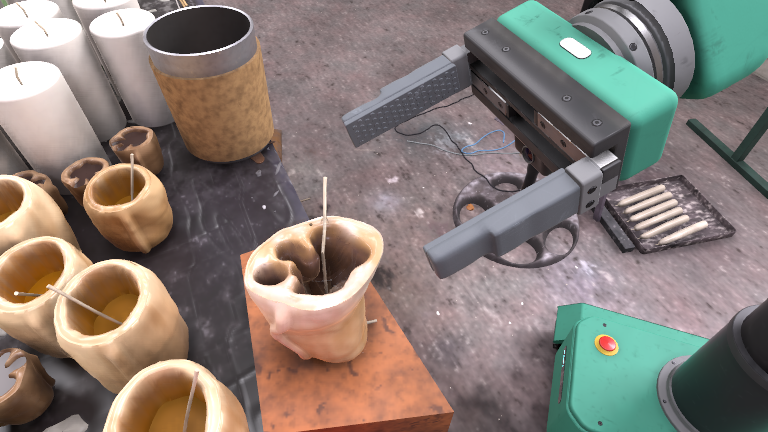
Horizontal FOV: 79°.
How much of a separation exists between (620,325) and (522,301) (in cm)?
33.5

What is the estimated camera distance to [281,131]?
1.822 metres

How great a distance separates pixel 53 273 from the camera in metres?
0.355

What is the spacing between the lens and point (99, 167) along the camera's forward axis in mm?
438

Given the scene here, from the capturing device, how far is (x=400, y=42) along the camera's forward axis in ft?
7.576

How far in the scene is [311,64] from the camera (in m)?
2.163

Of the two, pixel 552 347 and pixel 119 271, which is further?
pixel 552 347

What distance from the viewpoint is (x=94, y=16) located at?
19.77 inches

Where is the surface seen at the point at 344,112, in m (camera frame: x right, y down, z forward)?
(-0.162, -0.425, 1.914)

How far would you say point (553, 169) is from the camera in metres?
0.250

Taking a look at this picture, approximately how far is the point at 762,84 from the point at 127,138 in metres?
2.584

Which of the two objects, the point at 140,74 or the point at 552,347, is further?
the point at 552,347

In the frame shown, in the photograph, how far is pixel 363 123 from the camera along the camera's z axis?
276 mm

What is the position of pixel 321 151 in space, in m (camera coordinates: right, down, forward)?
(-0.235, -0.242, 1.748)

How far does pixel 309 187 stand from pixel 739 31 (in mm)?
1457

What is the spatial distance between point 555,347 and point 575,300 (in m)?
0.199

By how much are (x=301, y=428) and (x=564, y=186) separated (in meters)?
0.205

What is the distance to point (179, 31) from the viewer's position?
47.2cm

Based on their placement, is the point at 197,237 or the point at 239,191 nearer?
the point at 197,237

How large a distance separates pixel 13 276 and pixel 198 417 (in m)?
0.181

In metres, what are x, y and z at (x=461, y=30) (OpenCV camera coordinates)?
(0.399, -0.955, 2.399)

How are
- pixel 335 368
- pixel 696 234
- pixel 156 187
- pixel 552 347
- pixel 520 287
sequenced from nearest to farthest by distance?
1. pixel 335 368
2. pixel 156 187
3. pixel 552 347
4. pixel 520 287
5. pixel 696 234

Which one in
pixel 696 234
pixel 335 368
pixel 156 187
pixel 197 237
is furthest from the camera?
pixel 696 234
